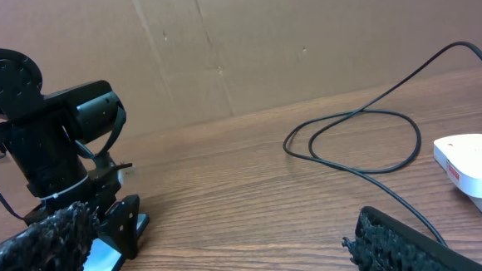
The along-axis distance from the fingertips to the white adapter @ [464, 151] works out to 18.3 centimetres.
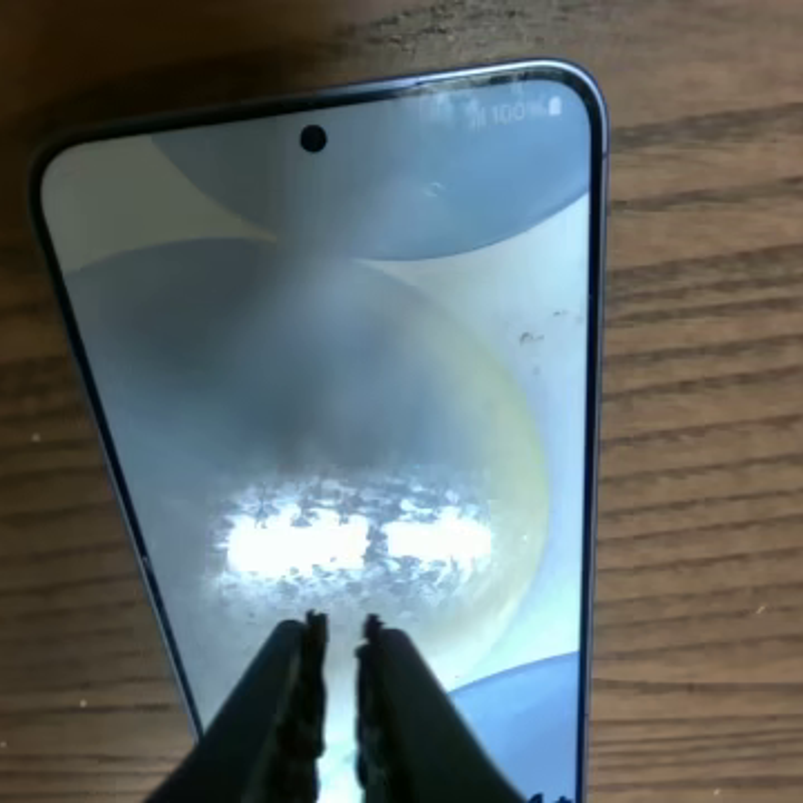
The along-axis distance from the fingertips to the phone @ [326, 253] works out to 2.6 centimetres.
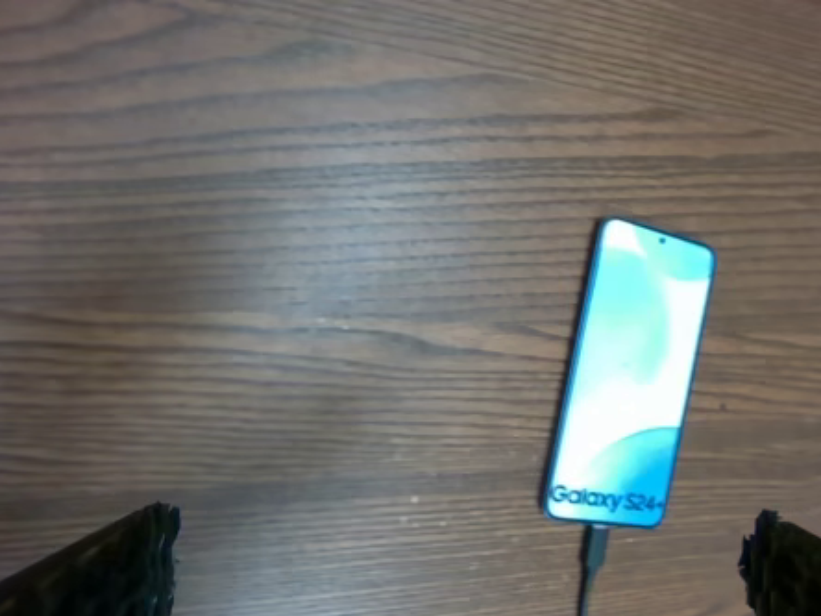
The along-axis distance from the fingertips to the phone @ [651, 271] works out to 22.6 centimetres.
